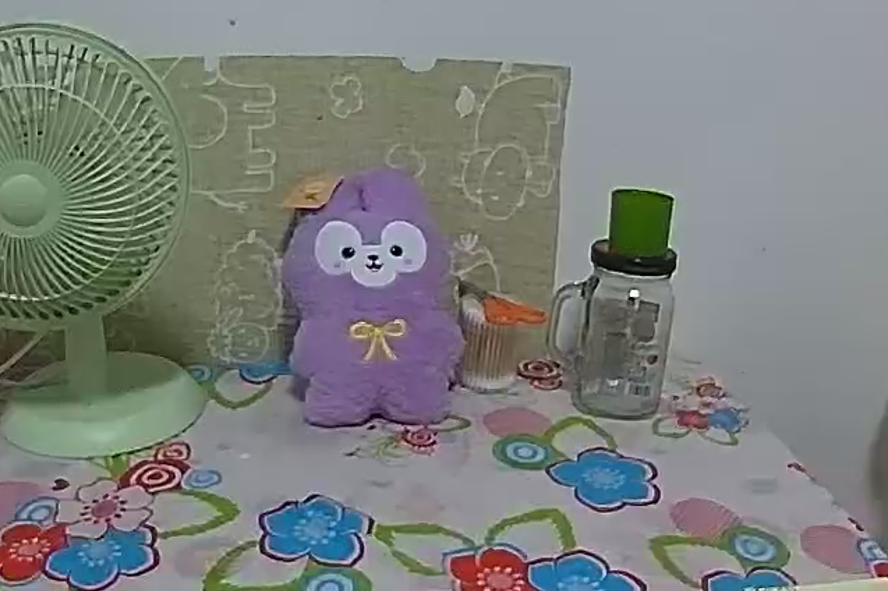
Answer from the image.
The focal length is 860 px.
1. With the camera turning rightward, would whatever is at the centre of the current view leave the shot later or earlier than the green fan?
later
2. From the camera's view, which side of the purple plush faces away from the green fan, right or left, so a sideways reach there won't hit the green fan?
right
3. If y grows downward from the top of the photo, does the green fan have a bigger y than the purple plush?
no
